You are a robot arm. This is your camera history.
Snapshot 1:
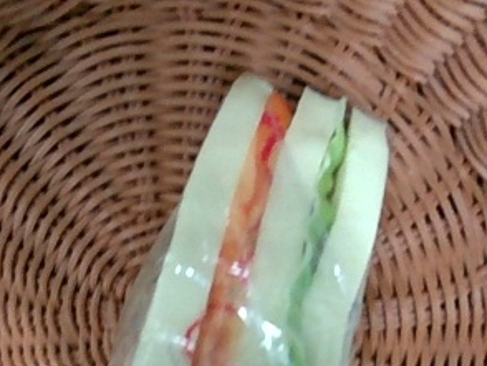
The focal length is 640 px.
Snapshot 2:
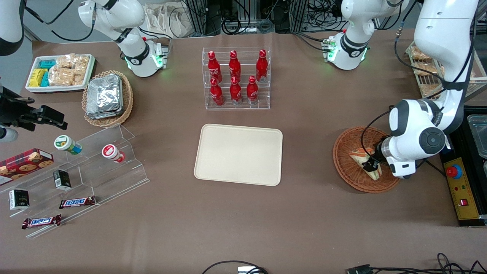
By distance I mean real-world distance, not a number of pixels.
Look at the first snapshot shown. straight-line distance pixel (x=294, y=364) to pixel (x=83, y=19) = 133 mm.
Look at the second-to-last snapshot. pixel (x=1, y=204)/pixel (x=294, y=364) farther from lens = Pixel (x=1, y=204).
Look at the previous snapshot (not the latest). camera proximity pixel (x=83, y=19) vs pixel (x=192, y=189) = Pixel (x=192, y=189).
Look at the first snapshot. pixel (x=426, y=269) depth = 207 mm.
